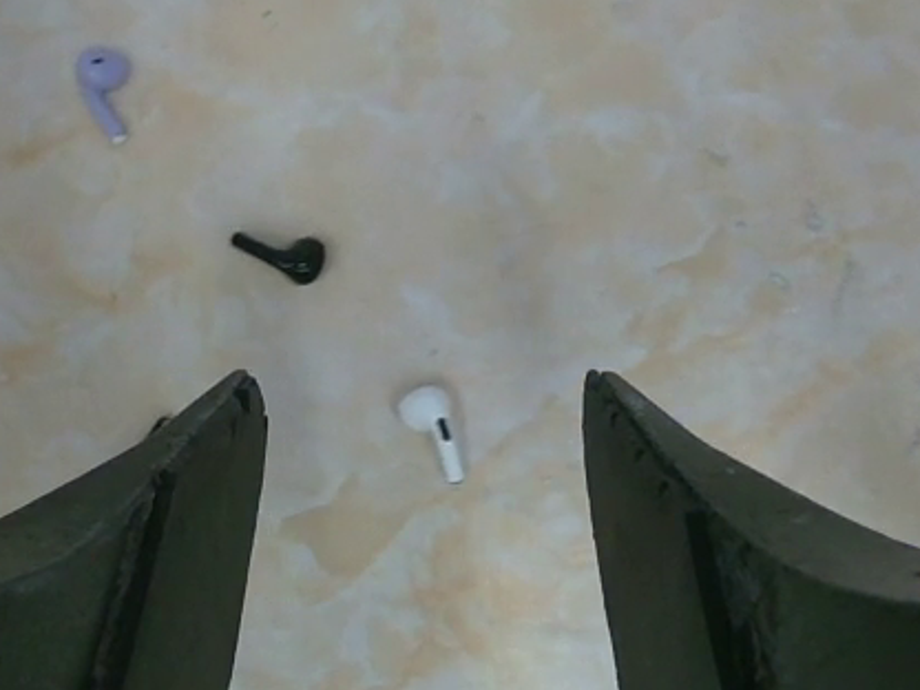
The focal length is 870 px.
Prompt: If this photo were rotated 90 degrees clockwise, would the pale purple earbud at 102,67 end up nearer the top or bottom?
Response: top

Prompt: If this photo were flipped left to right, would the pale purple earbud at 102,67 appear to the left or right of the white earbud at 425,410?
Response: right

